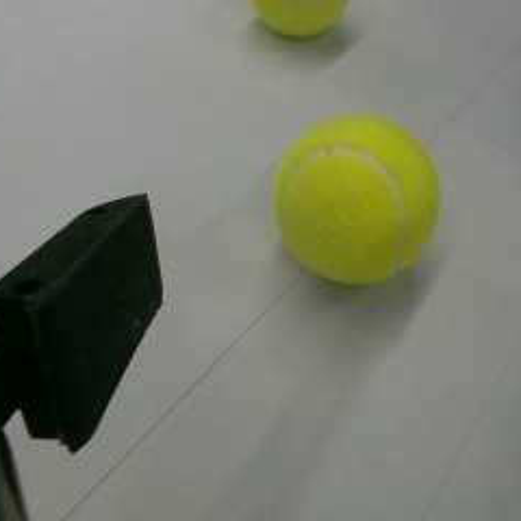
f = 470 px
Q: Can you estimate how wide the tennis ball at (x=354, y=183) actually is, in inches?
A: 2.4
